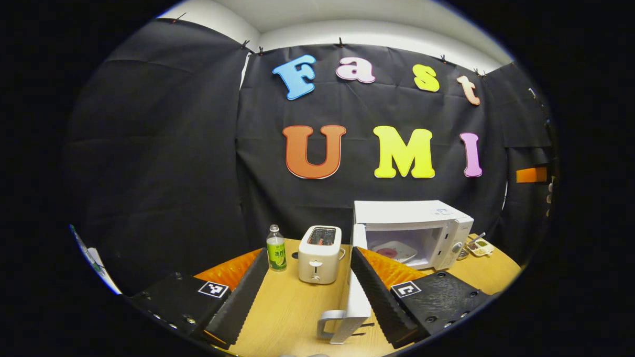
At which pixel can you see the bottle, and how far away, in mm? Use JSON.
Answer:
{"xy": [276, 249], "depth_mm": 458}

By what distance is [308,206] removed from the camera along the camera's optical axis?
0.78 meters

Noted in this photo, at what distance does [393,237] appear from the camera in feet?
1.94

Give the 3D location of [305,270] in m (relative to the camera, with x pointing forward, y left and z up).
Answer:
(0.409, 0.034, -0.299)

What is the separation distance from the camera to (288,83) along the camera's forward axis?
30.72 inches

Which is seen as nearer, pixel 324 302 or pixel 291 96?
pixel 324 302

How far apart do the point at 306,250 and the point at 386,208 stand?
313 millimetres

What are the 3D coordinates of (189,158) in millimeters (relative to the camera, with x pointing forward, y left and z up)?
(544, 533, 95)

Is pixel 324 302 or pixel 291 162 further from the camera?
pixel 291 162

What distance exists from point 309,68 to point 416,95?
63.7cm

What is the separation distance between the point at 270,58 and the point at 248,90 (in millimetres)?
321

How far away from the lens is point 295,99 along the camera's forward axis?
789 millimetres

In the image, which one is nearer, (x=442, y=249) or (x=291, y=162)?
(x=442, y=249)

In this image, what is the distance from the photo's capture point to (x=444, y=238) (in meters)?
0.39

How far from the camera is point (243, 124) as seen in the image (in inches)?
29.95

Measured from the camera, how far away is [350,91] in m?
0.77

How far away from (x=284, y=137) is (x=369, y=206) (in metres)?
0.54

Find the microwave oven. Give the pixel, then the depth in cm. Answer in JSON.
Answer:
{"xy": [412, 212], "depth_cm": 47.0}

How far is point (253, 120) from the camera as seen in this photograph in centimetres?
76.9

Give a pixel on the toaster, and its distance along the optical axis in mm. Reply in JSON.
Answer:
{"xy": [319, 253], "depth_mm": 402}
